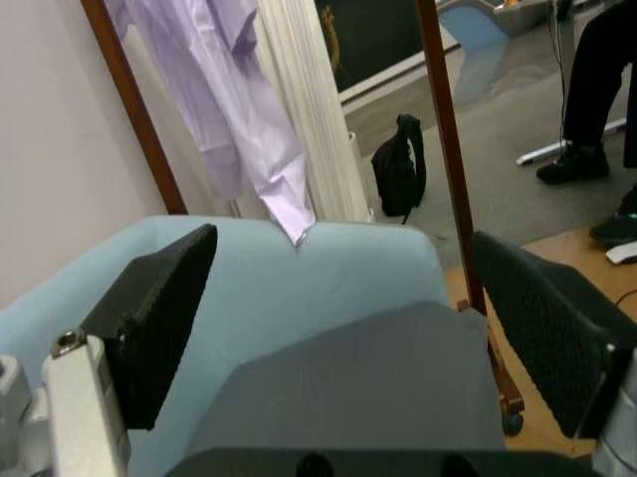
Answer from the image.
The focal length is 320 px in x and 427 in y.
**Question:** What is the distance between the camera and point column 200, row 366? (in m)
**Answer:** It's 0.795 m away.

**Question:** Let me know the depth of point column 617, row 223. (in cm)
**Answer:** That's 106.5 cm.

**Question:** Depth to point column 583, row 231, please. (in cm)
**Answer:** 117.9 cm, roughly.

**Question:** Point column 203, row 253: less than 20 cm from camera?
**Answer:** yes

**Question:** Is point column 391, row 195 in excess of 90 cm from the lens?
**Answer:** yes

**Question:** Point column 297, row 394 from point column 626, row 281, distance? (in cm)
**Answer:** I'd say 104.9 cm.

